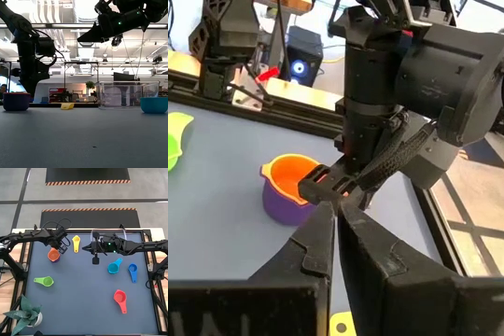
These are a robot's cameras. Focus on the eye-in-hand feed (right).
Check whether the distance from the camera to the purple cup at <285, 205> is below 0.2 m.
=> No.
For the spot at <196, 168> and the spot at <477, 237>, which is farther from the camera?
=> spot at <477, 237>
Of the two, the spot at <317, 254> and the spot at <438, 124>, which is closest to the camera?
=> spot at <317, 254>
